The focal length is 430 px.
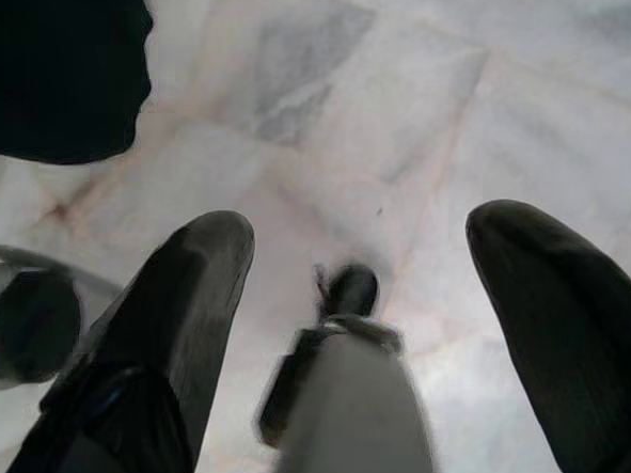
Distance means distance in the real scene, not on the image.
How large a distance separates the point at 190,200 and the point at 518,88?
0.527 metres

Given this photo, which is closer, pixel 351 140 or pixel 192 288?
pixel 192 288

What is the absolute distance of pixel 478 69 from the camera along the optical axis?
25.10 inches

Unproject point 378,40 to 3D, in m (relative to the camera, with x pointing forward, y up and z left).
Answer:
(0.655, 0.302, -0.097)

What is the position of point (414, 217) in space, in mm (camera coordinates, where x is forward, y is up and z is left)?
(642, 28, -148)

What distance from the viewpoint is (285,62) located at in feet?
2.197

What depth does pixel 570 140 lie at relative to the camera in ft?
2.047

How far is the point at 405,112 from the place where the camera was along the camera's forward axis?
0.647 m

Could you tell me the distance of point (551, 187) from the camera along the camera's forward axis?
626mm

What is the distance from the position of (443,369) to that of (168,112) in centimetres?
58.3

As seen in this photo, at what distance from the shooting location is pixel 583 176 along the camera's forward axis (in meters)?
0.623

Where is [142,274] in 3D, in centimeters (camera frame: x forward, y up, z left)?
(6.8, -0.6, 2.8)

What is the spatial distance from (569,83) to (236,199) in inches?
20.65

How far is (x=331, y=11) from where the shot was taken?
26.17 inches

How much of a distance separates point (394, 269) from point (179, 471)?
592 mm

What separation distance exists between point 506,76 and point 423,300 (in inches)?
13.97

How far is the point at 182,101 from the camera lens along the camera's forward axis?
688mm

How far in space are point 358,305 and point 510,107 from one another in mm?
369

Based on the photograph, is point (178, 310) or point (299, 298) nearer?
point (178, 310)

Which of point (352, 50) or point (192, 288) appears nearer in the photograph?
point (192, 288)

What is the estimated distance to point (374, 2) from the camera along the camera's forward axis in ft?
2.159
